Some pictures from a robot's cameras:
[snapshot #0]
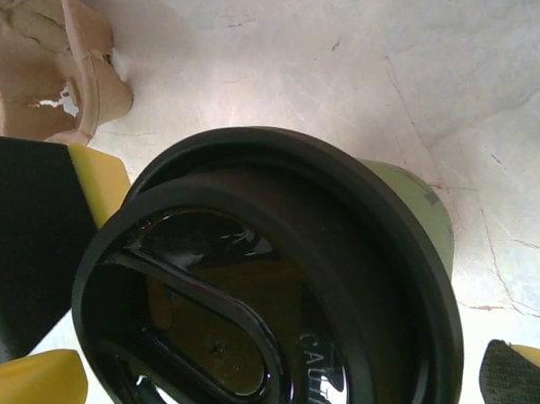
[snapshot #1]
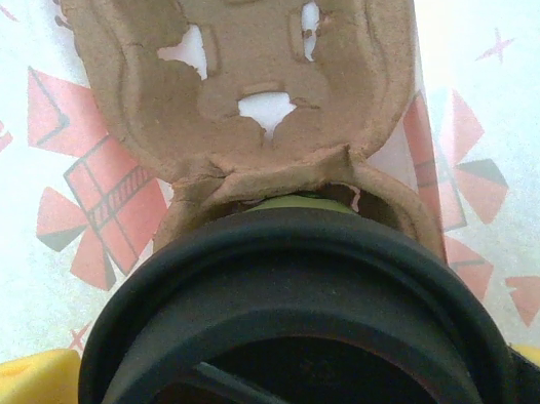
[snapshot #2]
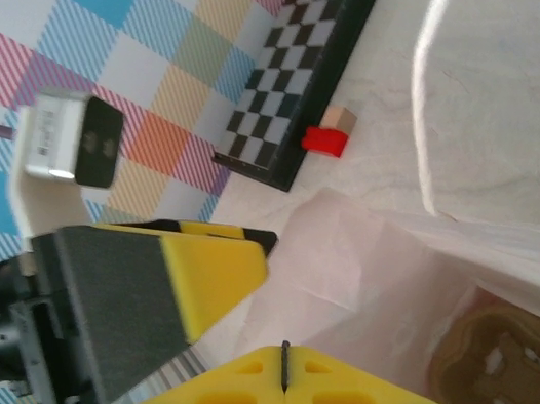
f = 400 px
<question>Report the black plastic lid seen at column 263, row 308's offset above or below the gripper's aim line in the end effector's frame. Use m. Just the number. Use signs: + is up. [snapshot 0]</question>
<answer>+0.019</answer>
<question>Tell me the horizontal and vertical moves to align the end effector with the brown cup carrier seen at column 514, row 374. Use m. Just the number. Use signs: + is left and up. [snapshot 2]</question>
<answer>-0.193, -0.191</answer>
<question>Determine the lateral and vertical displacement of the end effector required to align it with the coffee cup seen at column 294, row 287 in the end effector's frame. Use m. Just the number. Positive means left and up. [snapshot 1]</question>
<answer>-0.001, +0.032</answer>
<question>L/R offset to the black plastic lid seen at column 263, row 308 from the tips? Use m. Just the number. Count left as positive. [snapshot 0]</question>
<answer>+0.005</answer>
